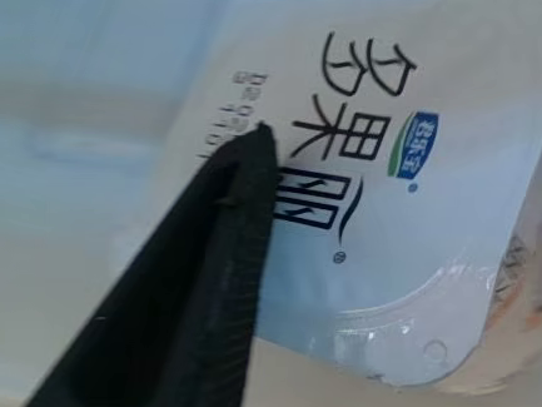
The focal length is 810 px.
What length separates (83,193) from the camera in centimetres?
18.8

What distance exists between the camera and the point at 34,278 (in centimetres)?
17.9

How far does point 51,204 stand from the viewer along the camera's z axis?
0.188 m

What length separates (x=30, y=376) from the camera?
0.170 meters

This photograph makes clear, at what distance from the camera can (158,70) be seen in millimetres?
203

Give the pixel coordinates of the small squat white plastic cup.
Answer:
(397, 169)

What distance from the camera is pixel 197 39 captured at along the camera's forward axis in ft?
0.693

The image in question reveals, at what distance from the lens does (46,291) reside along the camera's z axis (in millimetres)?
178

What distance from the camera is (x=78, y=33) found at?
21.1 cm
